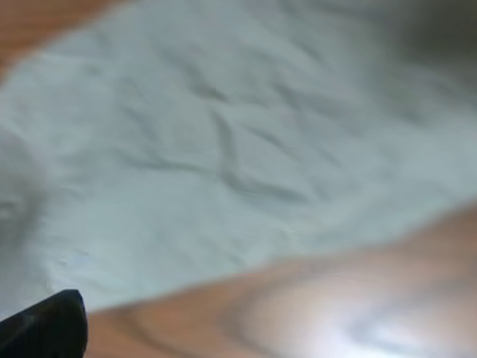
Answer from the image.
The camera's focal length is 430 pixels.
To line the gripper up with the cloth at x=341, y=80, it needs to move 2.8 centimeters right.
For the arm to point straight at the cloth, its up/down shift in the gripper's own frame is 0.6 centimeters up.
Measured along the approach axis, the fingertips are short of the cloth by 21.8 centimeters.
